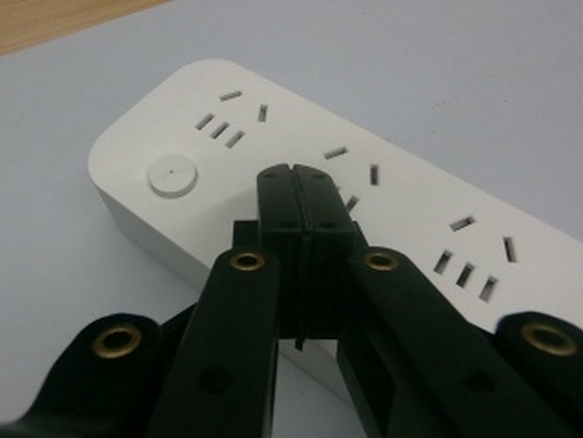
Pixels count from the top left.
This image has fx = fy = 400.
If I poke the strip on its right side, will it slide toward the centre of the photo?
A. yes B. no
A
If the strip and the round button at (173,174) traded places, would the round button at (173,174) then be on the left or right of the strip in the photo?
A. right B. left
A
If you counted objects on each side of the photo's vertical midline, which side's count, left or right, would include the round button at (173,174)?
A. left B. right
A
